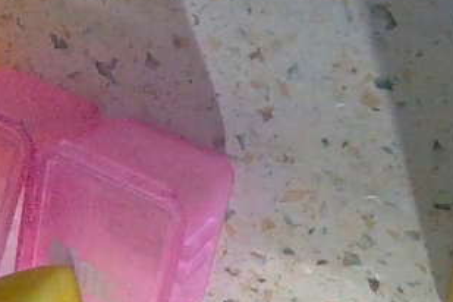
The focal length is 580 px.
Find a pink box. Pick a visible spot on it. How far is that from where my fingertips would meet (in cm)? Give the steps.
Where the fingertips would meet: pixel (261, 290), depth ≈ 9.3 cm
Pink box: pixel (125, 204), depth ≈ 8.7 cm
Ahead = object depth − fingertip depth = 8.7 − 9.3 = -0.6 cm
Right of the fingertips ≈ -2.1 cm
Down from the fingertips ≈ -1.5 cm
Total distance = √(ahead² + right² + down²) = √((-0.6)² + (-2.1)² + (-1.5)²) = 2.6 cm
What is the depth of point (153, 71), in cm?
10.7
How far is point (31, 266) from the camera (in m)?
0.093
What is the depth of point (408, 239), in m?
0.095
